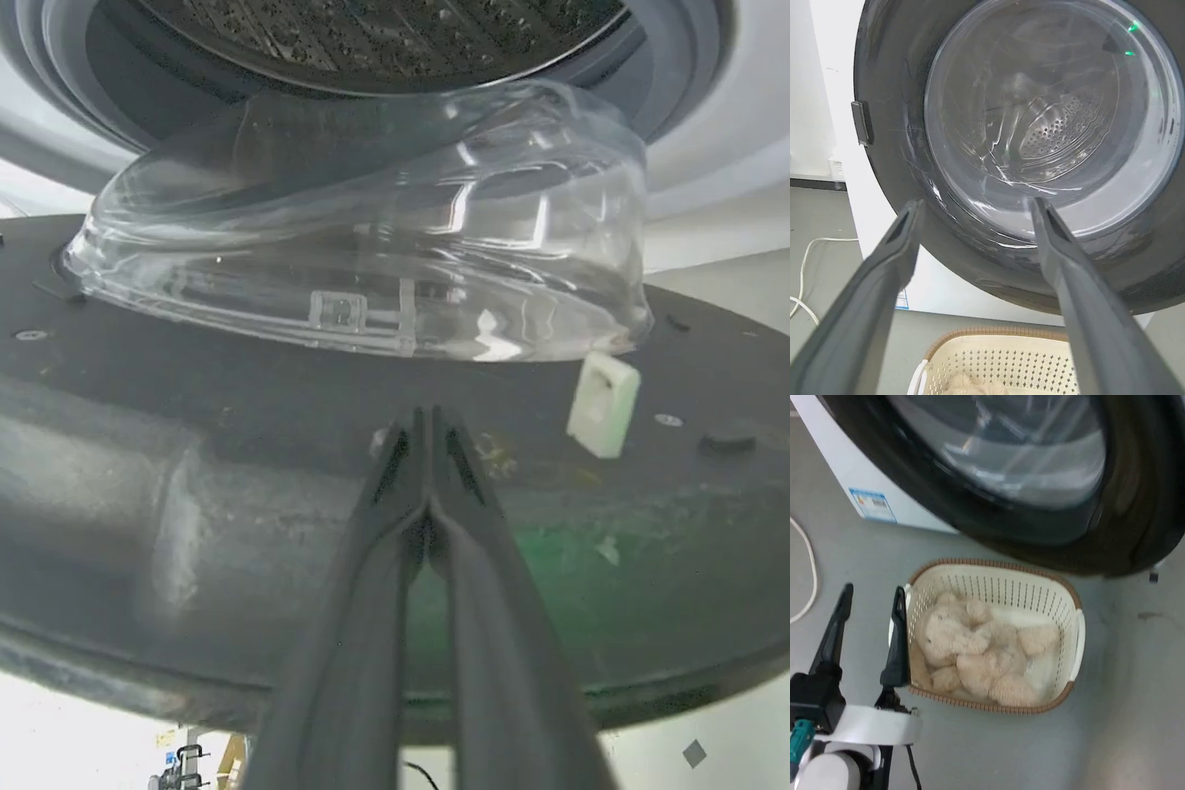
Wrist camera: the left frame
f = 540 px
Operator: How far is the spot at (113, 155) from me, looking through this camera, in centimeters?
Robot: Roughly 35.7 centimeters
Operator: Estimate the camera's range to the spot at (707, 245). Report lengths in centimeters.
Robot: Roughly 50.8 centimeters
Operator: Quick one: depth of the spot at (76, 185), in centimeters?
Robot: Roughly 37.2 centimeters
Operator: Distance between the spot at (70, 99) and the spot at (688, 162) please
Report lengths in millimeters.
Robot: Roughly 364 millimeters
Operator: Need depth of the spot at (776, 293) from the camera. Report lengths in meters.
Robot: Roughly 0.558 meters
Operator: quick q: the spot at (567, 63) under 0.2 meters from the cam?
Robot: No
